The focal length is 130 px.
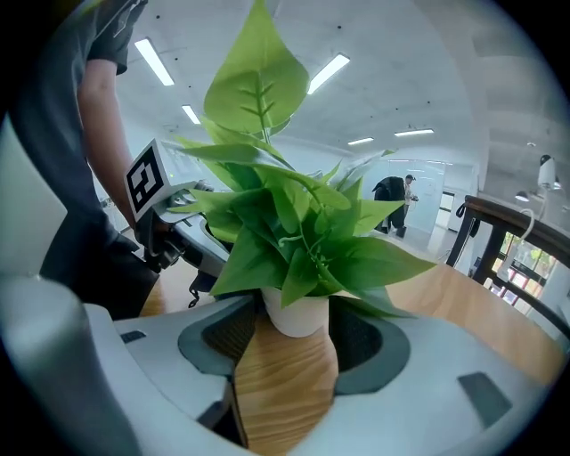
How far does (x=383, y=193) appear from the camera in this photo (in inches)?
56.79

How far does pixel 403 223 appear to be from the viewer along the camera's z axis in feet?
4.881

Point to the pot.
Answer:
(298, 314)
